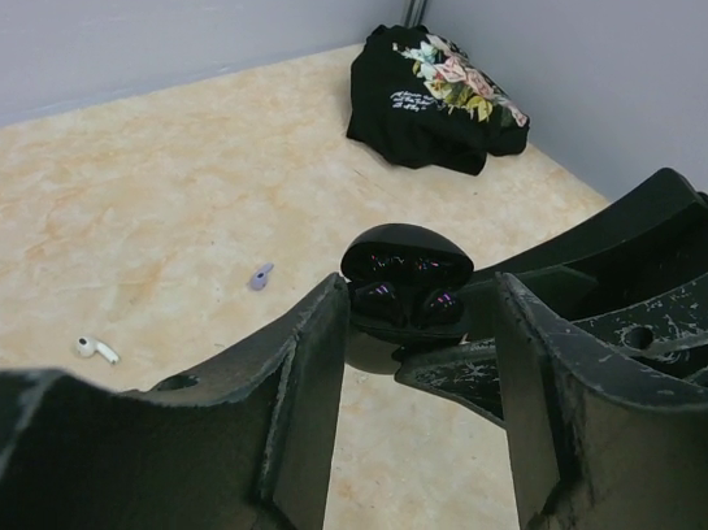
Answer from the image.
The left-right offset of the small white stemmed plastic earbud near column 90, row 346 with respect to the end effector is 24.6 cm to the left.
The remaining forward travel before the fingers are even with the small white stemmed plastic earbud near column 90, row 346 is 8.5 cm.
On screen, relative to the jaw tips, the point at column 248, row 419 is lower.
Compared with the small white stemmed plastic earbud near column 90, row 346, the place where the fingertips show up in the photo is higher.
